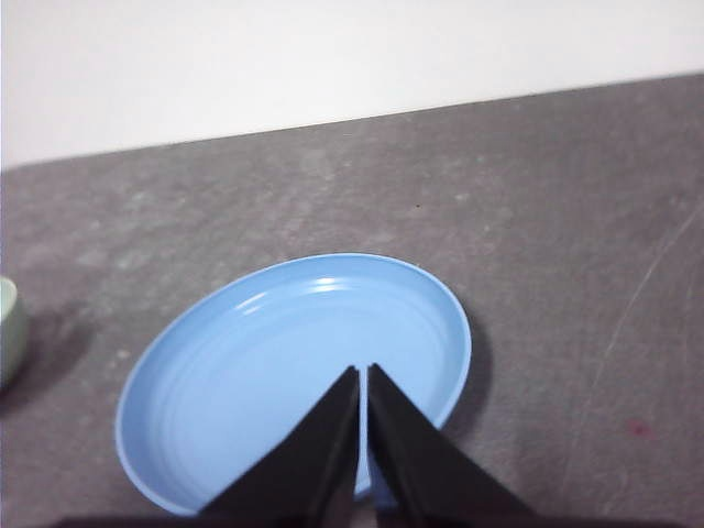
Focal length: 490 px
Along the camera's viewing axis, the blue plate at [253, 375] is three hundred six millimetres out.
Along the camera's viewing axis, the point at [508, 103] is six hundred forty-two millimetres out.
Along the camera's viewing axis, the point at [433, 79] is six hundred sixty-seven millimetres out.
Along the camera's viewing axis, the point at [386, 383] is one hundred nine millimetres out.
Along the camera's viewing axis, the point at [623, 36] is five hundred ninety-five millimetres out.
